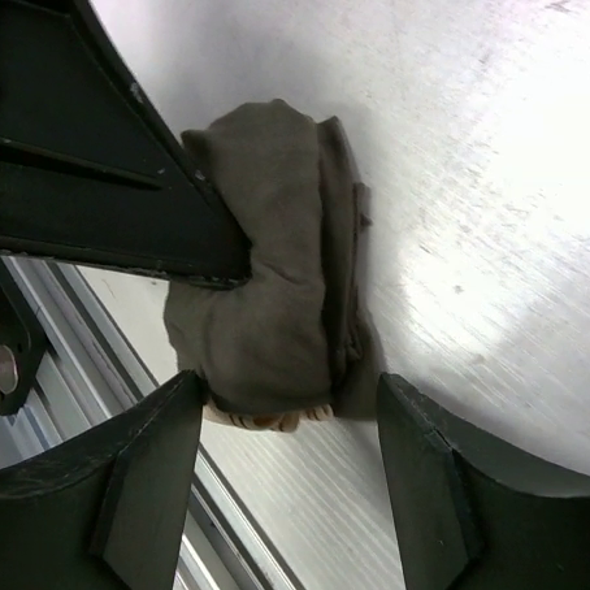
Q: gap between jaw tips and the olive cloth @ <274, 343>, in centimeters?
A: about 1.2 cm
